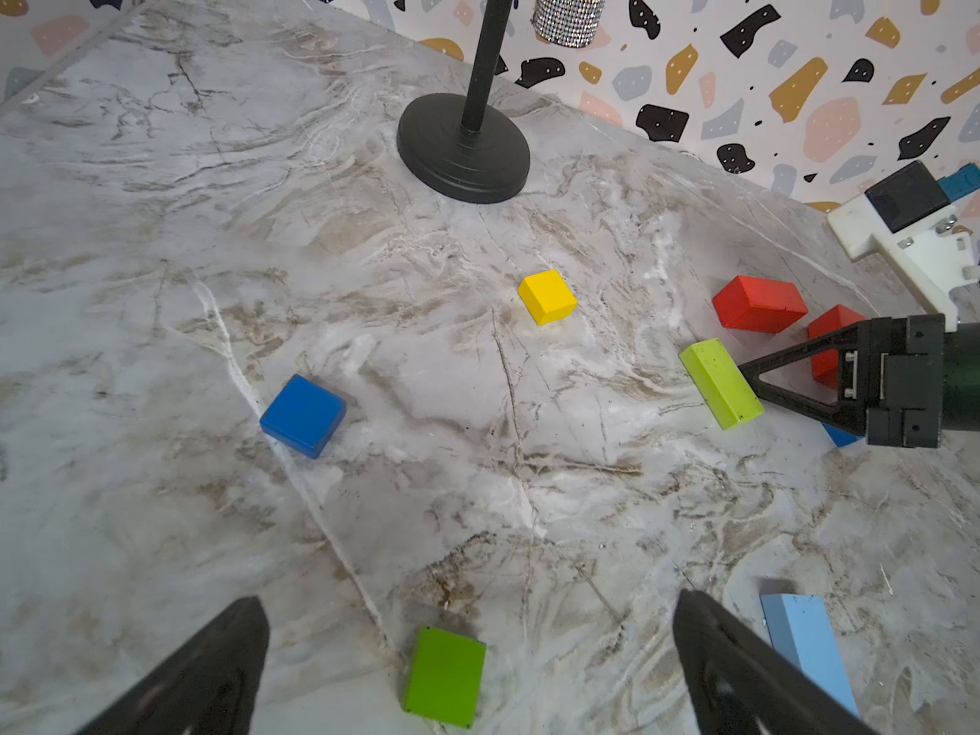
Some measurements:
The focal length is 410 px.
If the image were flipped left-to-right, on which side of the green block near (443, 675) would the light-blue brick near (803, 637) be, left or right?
Left
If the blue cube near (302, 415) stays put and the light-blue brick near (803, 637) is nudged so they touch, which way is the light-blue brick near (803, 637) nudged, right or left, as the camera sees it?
Left
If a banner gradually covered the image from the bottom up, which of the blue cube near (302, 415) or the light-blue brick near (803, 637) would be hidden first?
The light-blue brick
